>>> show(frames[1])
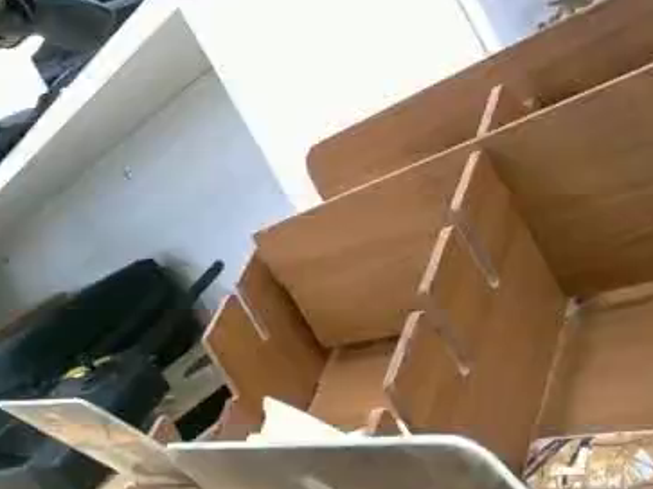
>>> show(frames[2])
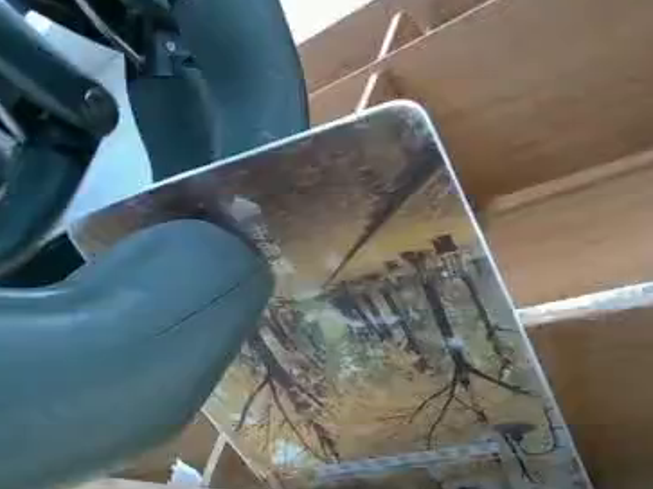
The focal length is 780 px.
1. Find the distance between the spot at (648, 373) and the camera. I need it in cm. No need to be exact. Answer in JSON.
{"answer_cm": 12}
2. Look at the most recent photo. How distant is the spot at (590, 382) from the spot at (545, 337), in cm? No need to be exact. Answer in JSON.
{"answer_cm": 1}
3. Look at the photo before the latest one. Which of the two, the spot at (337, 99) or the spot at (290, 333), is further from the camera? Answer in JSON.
{"answer": "spot at (337, 99)"}
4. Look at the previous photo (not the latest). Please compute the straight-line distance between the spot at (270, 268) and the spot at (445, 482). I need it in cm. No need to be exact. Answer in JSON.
{"answer_cm": 22}
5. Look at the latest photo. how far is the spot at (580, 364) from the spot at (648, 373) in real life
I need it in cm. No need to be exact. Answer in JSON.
{"answer_cm": 1}
